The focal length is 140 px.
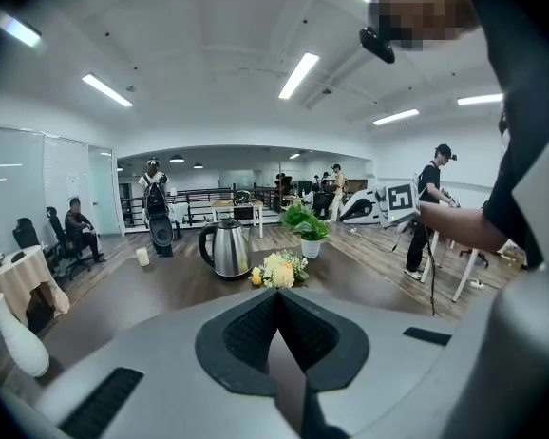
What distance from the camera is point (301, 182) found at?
3.676 meters

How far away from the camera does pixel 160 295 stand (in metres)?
0.378

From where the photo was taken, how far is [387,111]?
262.4cm

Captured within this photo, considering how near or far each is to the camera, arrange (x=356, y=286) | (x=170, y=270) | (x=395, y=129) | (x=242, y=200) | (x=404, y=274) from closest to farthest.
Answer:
(x=356, y=286)
(x=170, y=270)
(x=404, y=274)
(x=242, y=200)
(x=395, y=129)

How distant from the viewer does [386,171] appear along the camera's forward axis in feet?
12.969

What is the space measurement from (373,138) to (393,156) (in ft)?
3.622

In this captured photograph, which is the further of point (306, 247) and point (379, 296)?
point (306, 247)

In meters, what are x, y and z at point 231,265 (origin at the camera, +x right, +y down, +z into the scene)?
(-0.153, 0.163, 0.484)

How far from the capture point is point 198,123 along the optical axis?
286.1cm

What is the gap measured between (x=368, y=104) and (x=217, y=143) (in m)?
4.001

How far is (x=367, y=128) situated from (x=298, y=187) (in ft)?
11.370

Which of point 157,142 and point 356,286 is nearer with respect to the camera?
point 356,286

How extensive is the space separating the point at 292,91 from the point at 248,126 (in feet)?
5.075

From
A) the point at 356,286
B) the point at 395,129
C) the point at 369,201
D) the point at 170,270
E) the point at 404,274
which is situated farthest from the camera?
the point at 395,129

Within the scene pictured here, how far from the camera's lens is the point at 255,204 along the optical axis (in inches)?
102.89

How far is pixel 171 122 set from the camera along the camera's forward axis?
266.3 cm

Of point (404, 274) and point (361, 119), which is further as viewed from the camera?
point (361, 119)

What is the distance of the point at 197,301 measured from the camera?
0.376 meters

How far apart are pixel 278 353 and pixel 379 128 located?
237.75 inches

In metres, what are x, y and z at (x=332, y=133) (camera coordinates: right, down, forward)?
(1.732, -2.573, 3.752)

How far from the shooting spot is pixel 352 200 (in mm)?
365

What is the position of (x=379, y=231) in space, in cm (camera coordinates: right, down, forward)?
(263.5, 29.5, 314.0)

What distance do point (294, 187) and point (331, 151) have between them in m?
1.618
